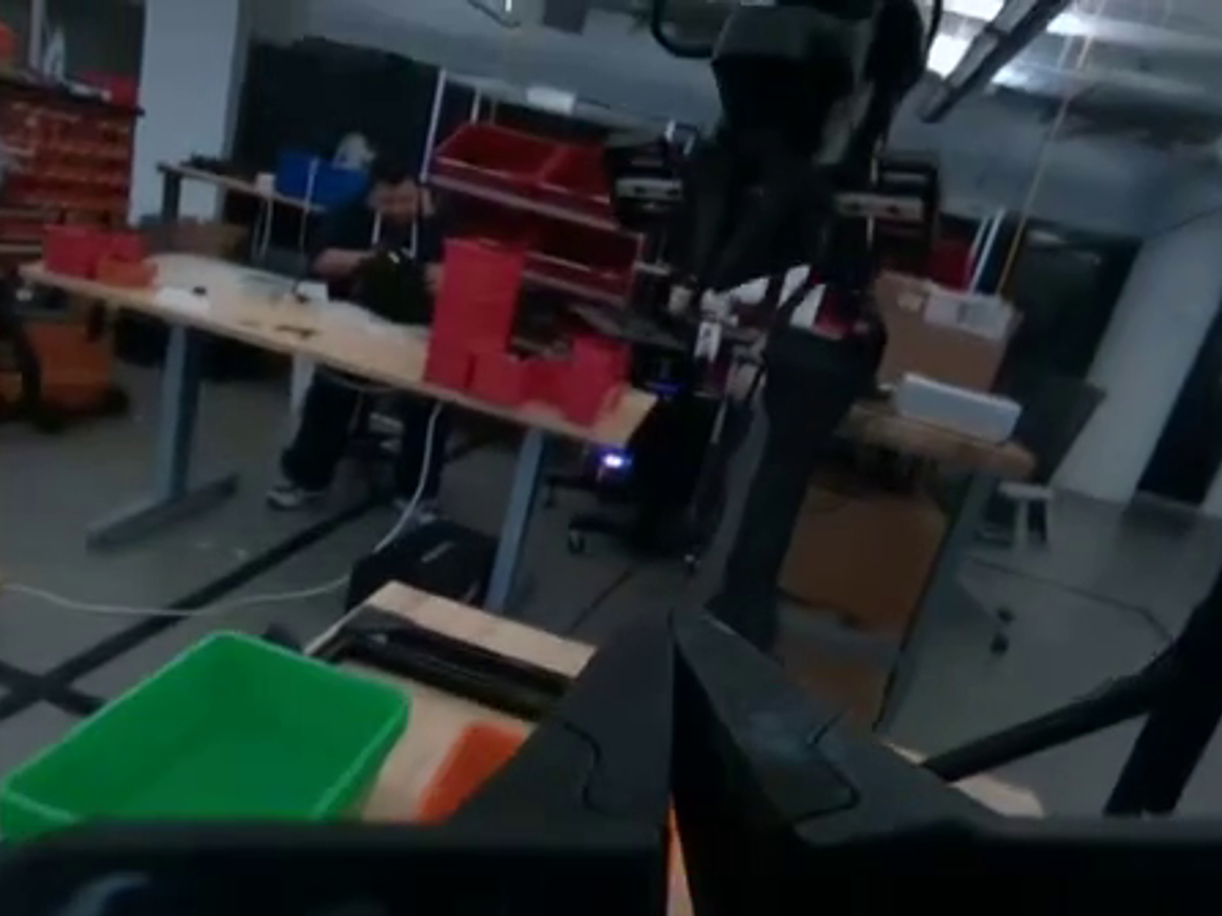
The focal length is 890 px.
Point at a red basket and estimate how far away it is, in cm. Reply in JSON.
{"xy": [487, 154], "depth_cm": 469.1}
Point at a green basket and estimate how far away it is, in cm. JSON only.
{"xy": [250, 736], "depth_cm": 46.5}
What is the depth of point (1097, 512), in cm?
519.7
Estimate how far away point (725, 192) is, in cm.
46.5
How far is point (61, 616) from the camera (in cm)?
234.1
